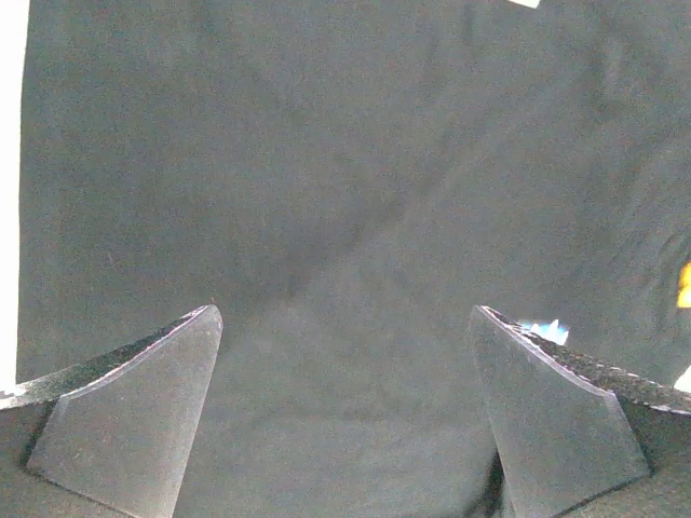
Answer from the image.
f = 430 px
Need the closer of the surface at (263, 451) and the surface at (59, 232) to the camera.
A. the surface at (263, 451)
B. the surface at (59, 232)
B.

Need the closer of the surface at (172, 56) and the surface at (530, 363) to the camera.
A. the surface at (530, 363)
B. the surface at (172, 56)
A.

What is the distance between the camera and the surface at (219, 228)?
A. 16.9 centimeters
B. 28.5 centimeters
B.

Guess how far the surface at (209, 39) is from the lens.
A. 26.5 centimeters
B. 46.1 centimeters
A.

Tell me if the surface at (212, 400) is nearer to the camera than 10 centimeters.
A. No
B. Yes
A.

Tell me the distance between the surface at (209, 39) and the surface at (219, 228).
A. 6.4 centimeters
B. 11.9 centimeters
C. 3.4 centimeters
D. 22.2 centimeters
B.

